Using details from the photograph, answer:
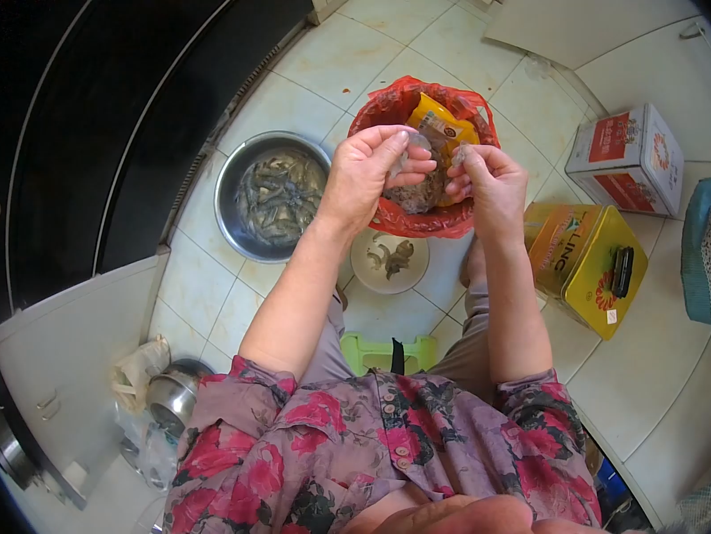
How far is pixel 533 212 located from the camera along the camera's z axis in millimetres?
642

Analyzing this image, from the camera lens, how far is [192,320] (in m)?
0.866

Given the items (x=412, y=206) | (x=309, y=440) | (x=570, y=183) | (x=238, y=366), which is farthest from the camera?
(x=570, y=183)

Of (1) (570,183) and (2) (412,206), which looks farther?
(1) (570,183)

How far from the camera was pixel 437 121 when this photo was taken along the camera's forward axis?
0.436 m

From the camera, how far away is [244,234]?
72.7cm

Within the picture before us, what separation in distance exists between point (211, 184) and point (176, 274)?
344 millimetres

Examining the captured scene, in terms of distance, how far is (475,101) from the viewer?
0.475m

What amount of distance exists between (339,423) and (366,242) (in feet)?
1.801

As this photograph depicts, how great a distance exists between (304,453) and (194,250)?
2.631ft

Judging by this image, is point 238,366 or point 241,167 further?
point 241,167

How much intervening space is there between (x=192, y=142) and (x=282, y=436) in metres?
0.729

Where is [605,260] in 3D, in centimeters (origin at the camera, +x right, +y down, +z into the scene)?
(52.4, -2.1, 39.6)

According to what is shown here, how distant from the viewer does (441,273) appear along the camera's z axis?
0.765 m

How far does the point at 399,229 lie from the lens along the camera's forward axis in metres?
0.463

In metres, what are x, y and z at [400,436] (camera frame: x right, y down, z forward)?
(0.045, 0.177, 0.244)

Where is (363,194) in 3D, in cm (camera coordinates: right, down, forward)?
(0.7, -6.7, 24.8)

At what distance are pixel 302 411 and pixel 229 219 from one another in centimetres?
62.0

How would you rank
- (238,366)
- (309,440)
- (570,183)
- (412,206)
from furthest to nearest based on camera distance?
(570,183), (412,206), (238,366), (309,440)

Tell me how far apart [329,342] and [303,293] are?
0.540 ft

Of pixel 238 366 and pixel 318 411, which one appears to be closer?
pixel 318 411

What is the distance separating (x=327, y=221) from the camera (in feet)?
0.856

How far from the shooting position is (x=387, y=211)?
1.497 ft
